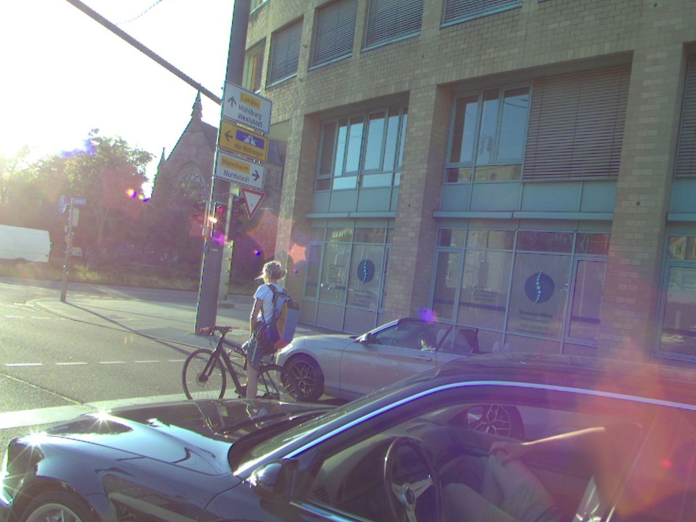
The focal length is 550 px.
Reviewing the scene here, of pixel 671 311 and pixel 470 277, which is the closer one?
pixel 671 311

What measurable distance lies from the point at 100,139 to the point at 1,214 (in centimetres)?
4221

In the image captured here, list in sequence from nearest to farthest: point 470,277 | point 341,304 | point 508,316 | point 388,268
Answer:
point 508,316
point 470,277
point 388,268
point 341,304

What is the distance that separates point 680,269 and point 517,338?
3658 millimetres

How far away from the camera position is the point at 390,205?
16.2 metres

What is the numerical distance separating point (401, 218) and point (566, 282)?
179 inches

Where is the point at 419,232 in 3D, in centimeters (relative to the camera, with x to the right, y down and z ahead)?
(188, -71, 1444)

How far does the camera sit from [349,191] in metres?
17.6

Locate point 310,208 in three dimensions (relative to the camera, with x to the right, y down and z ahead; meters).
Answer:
(-1.30, -1.73, 18.87)

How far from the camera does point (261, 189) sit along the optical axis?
14.2 metres

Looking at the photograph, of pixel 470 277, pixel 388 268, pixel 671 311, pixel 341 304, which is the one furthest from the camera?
pixel 341 304

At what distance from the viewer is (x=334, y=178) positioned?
18277 millimetres

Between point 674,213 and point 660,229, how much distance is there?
2.58 ft

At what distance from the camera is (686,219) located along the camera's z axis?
36.3ft

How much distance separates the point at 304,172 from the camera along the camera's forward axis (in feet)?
61.3

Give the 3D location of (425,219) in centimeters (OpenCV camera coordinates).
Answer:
(203, -105, 1454)

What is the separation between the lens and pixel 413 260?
1447 centimetres

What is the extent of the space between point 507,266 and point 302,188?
25.9ft

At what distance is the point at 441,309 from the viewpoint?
14.6 m

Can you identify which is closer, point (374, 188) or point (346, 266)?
point (346, 266)

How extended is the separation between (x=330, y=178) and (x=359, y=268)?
3.40m

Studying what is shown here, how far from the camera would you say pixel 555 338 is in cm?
1261

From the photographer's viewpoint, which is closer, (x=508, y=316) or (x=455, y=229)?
(x=508, y=316)
